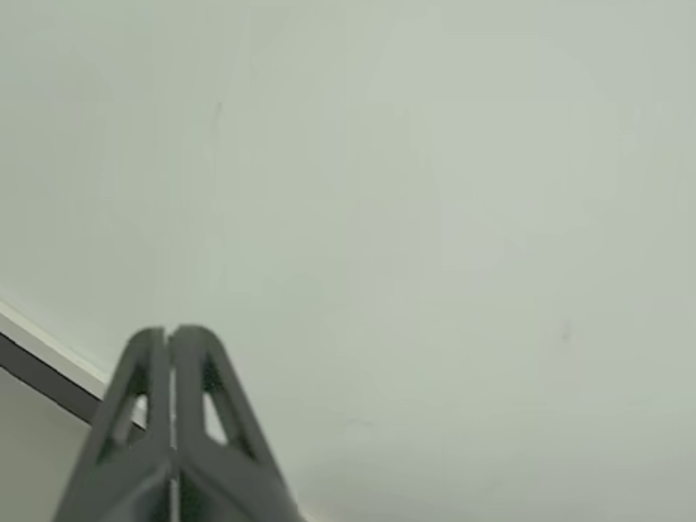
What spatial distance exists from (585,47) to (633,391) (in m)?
0.392

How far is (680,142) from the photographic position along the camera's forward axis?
71.9 cm

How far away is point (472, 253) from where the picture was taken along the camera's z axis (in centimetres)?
75.0

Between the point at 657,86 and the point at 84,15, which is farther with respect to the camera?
the point at 657,86

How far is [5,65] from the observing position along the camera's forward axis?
22.87 inches

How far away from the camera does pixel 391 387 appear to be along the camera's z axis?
0.826 m

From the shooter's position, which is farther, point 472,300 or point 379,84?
point 472,300

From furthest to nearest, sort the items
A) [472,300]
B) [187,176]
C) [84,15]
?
[472,300], [187,176], [84,15]

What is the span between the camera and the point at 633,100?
693 mm

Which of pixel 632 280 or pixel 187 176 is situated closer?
pixel 187 176

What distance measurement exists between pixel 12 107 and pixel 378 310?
0.407 meters

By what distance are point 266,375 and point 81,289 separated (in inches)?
8.72

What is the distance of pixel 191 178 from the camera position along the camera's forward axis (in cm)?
66.3

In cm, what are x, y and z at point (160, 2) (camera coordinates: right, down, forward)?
(-14.9, -21.0, 58.0)

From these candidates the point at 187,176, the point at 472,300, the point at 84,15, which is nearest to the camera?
the point at 84,15

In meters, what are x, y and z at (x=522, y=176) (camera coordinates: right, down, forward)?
(0.150, -0.074, 0.714)

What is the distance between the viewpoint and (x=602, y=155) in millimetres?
715

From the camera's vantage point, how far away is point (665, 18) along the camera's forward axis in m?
0.659

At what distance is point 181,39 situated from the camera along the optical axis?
0.598 meters

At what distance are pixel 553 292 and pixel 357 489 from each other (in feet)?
1.082

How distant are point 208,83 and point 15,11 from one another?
0.171 meters

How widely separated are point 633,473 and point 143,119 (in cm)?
69.8

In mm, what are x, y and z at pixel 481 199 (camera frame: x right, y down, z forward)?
(117, -55, 721)
